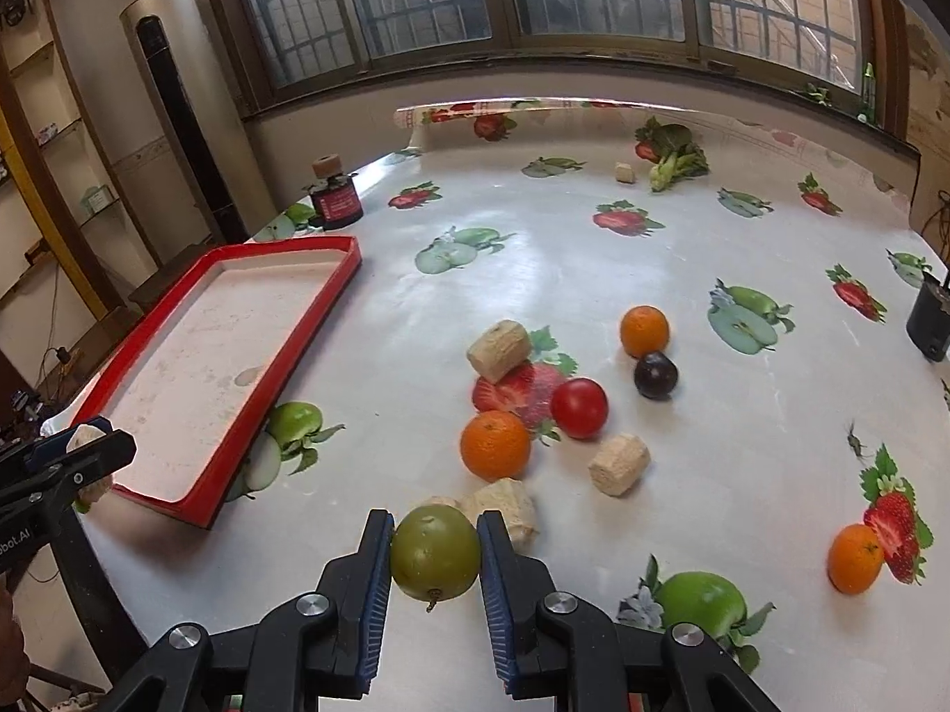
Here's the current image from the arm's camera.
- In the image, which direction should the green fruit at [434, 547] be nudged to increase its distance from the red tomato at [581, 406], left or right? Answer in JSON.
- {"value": "left"}
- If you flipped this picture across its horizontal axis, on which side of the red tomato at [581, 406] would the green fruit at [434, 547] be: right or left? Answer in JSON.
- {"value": "left"}
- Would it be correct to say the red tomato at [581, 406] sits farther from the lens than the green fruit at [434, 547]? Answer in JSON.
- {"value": "yes"}
